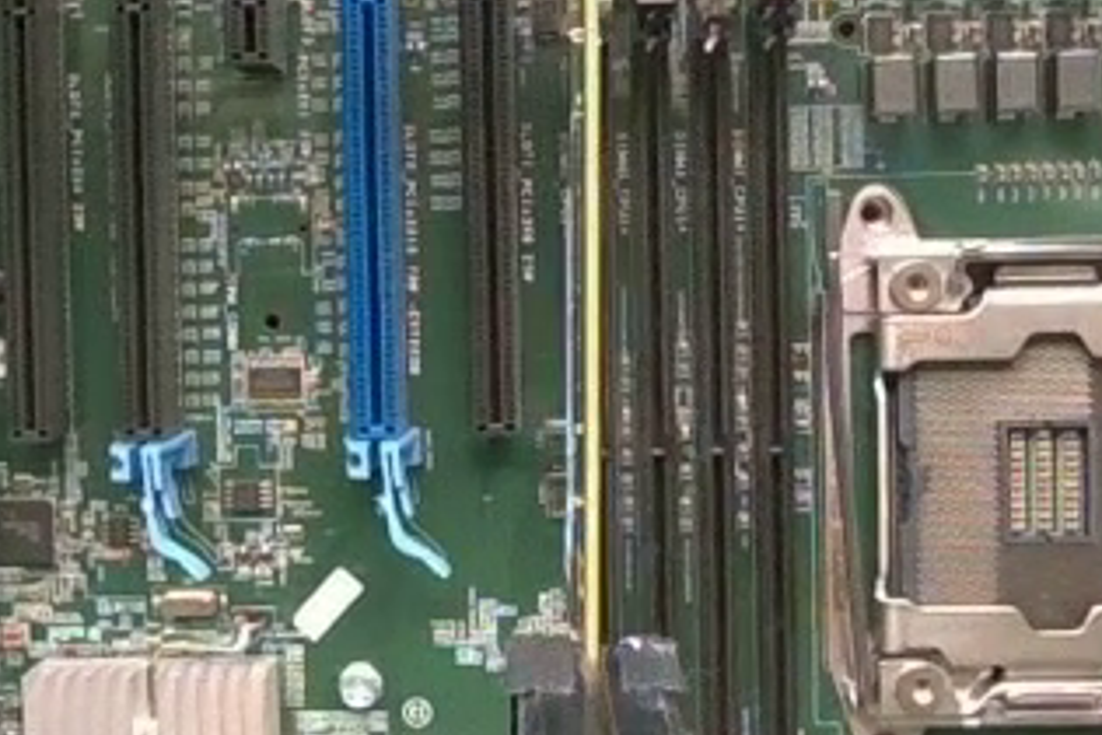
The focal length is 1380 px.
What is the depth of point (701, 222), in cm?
24.3
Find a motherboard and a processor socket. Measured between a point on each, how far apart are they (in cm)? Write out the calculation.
Motherboard: pixel (610, 152), depth ≈ 24.4 cm
Processor socket: pixel (1047, 404), depth ≈ 23.9 cm
Difference in the image plane ≈ 8.8 cm
Depth difference = 24.4 - 23.9 = 0.5 cm
Distance = √(difference in the image plane² + depth difference²) = √(8.8² + 0.5²) = 8.8 cm
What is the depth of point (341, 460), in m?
0.249
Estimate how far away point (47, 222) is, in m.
0.245
